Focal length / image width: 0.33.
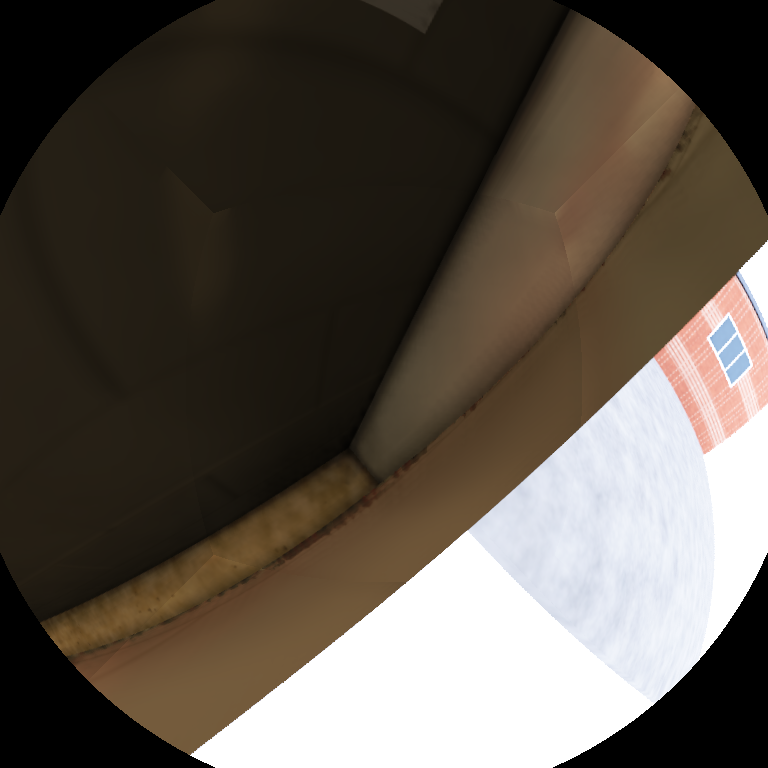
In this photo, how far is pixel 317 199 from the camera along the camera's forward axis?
12.4 cm

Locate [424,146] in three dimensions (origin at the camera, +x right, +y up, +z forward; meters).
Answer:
(0.030, 0.177, 0.127)

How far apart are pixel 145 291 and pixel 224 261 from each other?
51mm

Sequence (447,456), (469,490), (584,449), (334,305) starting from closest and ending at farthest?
(469,490)
(447,456)
(334,305)
(584,449)

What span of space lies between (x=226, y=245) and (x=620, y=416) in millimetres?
2665

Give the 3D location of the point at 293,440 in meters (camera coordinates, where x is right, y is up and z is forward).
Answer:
(-0.155, -0.097, 0.407)

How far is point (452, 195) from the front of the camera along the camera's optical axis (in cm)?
19.3

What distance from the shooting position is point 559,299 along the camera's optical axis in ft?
0.66

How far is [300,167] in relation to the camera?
0.322 ft

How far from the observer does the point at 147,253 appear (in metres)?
0.07

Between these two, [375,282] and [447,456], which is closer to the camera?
[447,456]

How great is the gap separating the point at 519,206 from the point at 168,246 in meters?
0.29

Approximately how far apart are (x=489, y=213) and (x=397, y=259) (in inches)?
4.62

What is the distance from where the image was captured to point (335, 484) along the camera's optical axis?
69.6cm

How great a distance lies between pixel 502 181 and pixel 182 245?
0.918 feet

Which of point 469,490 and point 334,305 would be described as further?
point 334,305

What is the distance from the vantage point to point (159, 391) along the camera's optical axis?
138mm

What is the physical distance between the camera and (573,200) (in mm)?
142

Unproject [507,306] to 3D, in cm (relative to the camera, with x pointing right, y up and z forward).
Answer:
(13.8, 8.7, 25.0)

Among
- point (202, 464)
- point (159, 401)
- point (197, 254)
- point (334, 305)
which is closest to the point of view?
point (197, 254)

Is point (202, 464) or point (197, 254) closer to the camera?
point (197, 254)

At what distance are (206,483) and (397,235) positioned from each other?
15.85 inches

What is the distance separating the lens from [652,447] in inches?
61.33
